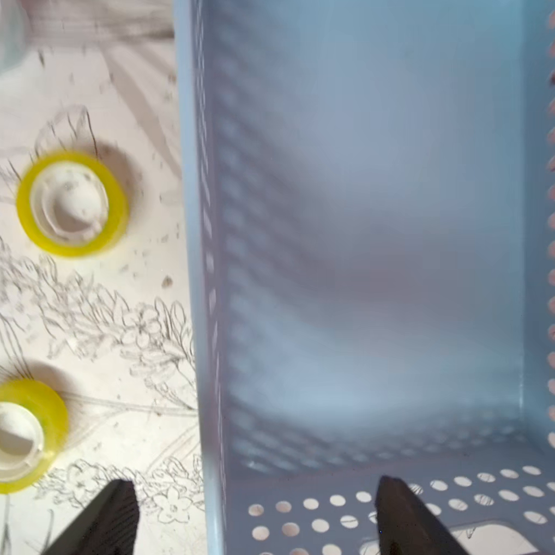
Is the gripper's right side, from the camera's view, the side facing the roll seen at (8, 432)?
No
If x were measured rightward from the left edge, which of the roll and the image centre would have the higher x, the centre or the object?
The centre
